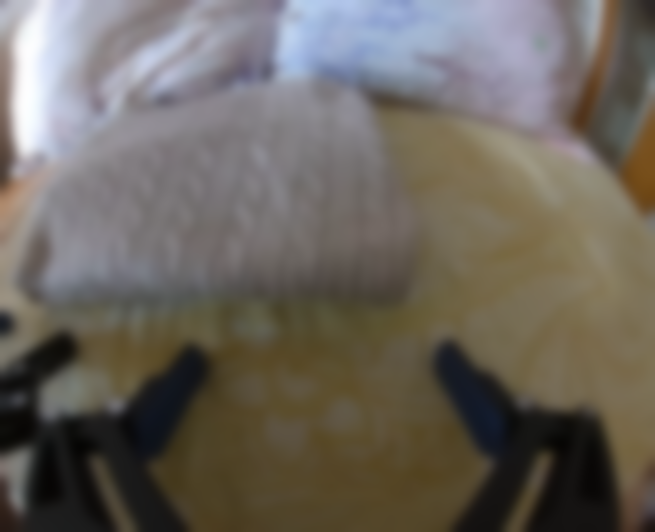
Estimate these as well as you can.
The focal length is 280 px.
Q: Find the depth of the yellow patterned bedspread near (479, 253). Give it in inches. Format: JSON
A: {"value_in": 5.8}
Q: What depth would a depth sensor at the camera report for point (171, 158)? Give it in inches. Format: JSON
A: {"value_in": 4.8}
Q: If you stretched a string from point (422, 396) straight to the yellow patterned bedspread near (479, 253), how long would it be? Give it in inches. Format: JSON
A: {"value_in": 3.6}
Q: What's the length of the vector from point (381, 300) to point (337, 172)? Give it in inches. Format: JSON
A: {"value_in": 2.5}
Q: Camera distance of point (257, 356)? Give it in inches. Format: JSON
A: {"value_in": 4.4}
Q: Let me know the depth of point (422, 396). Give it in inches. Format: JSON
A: {"value_in": 4.0}
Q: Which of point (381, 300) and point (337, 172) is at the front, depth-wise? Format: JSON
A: {"value": "point (381, 300)"}
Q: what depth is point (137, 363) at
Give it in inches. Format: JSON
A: {"value_in": 4.1}
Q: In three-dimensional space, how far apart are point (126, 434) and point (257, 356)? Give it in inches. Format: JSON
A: {"value_in": 2.7}
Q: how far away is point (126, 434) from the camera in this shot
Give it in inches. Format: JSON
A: {"value_in": 2.0}
